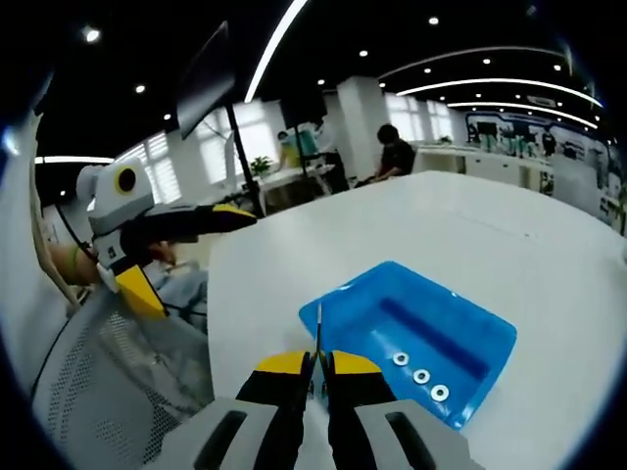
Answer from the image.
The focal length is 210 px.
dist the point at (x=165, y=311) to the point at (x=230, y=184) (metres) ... 0.86
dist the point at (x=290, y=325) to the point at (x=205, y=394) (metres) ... 0.14
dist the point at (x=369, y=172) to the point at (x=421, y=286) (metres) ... 4.07
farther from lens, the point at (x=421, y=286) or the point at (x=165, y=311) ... point at (x=421, y=286)
